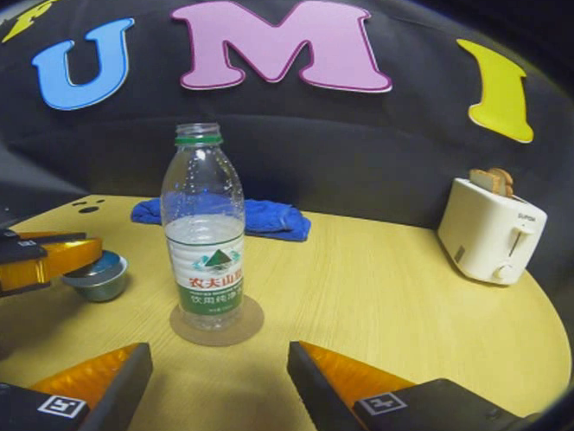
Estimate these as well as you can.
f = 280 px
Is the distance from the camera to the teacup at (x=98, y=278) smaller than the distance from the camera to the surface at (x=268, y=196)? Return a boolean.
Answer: True
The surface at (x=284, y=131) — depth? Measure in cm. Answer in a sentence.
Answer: Looking through the camera, the surface at (x=284, y=131) is about 53.8cm away.
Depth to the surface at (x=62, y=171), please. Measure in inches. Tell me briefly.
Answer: The surface at (x=62, y=171) sits 25.4in from the camera.
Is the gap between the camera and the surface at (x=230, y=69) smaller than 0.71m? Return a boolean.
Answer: True
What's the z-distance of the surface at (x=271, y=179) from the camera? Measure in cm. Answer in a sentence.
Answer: The surface at (x=271, y=179) has a depth from the camera of 59.4cm.
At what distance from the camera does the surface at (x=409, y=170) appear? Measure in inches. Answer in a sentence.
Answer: Along the camera's viewing axis, the surface at (x=409, y=170) is 21.0in out.
